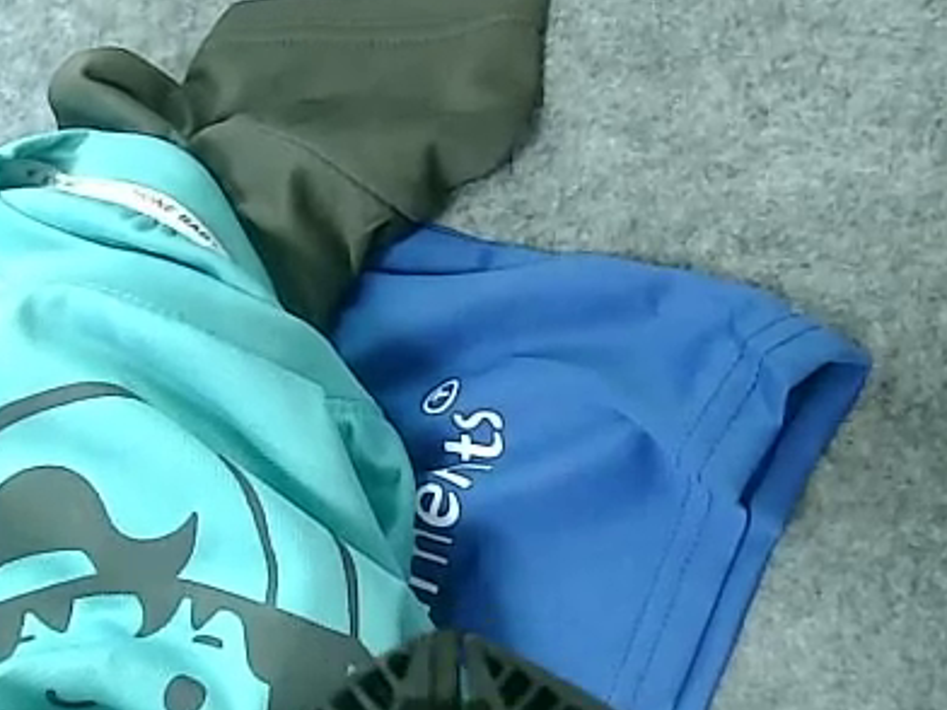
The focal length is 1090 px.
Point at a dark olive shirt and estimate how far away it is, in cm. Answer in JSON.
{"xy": [370, 85], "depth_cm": 32.7}
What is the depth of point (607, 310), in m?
0.294
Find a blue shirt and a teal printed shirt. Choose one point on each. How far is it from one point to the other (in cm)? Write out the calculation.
Blue shirt: at (595, 476), depth ≈ 28.5 cm
Teal printed shirt: at (42, 522), depth ≈ 26.2 cm
Offset across the image ≈ 13.4 cm
Depth offset = 28.5 - 26.2 = 2.3 cm
Total distance = sqrt(offset across the image^2 + depth offset^2) = sqrt(13.4^2 + 2.3^2) = 13.6 cm
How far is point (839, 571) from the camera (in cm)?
28.2
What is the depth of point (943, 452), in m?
0.281
